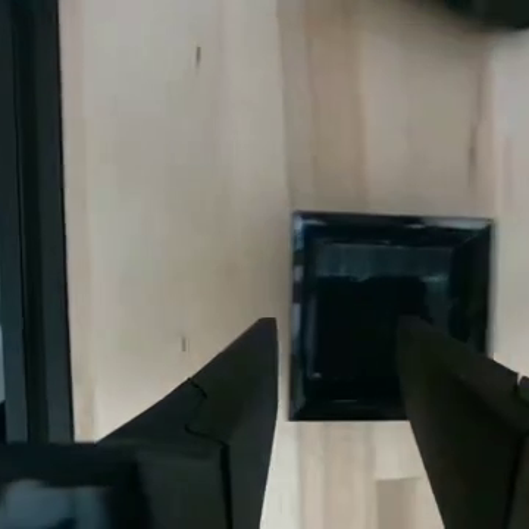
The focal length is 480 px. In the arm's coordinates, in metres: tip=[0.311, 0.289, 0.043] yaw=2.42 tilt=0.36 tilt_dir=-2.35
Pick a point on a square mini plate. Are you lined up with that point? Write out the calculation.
Square mini plate: at (385, 266)
Going straight down, the gripper lands at: (337, 325)
Offset right in the image ≈ 0.015 m
Offset up in the image ≈ 0.017 m
Image right, in the arm's axes = (cos(yaw), sin(yaw)) = (cos(2.42), sin(2.42)) = (-0.751, 0.661)
Image up, in the arm's axes = (-sin(yaw), cos(yaw)) = (-0.661, -0.751)
Move = offset right × image right + offset up × image up = 0.015 × (-0.751, 0.661) + 0.017 × (-0.661, -0.751) = (-0.023, -0.003) m
Target = tip + move = (0.311, 0.289) + (-0.023, -0.003) = (0.288, 0.286) m
Length of the move = √((-0.023)² + (-0.003)²) = 0.023 m
Lined up (within 0.02 m)? 0.023 ≥ 0.02, so no
